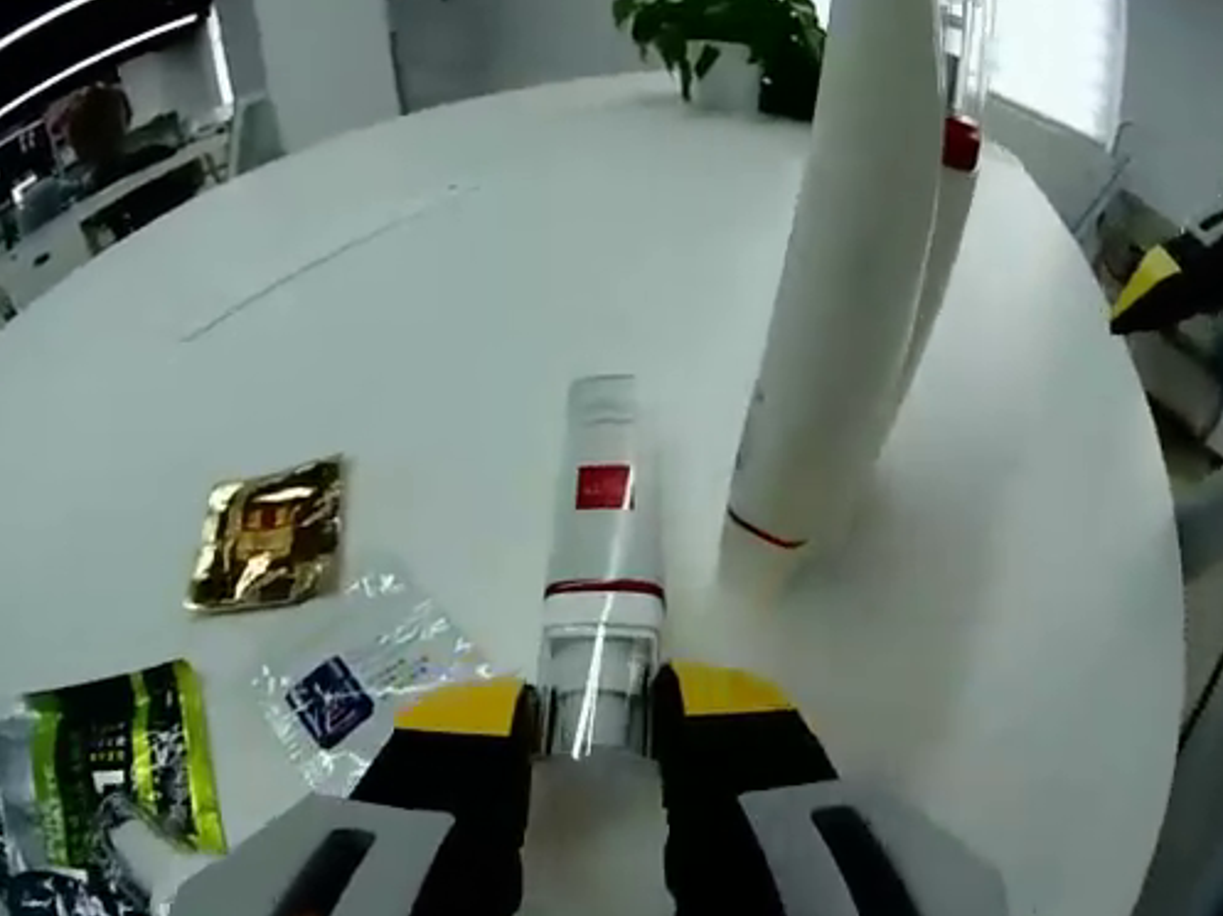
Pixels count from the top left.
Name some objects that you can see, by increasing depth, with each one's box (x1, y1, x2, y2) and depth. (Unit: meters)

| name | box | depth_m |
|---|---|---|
| clear plastic packet | [251, 566, 495, 795] | 0.126 |
| gold foil packet | [185, 458, 345, 613] | 0.165 |

